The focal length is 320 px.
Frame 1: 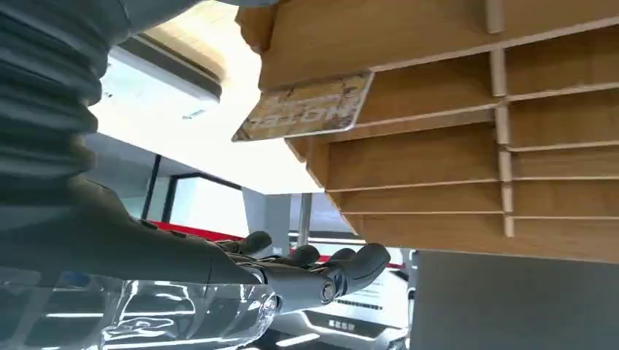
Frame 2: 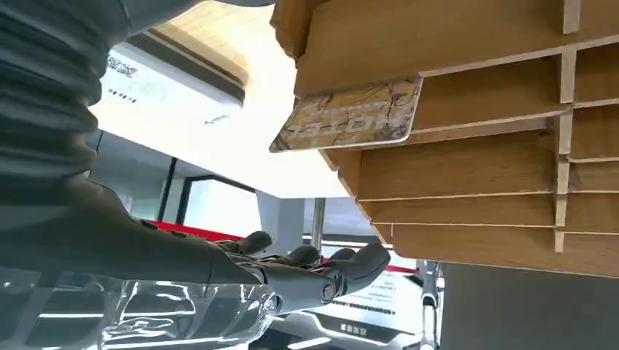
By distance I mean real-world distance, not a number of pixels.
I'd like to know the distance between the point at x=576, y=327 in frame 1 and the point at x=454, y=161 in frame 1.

191 mm

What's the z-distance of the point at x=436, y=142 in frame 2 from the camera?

182 mm

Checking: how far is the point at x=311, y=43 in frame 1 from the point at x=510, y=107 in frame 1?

95 mm

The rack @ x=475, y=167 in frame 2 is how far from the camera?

166 mm

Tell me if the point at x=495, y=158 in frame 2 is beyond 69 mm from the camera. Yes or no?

yes

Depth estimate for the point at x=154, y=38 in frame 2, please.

239 mm

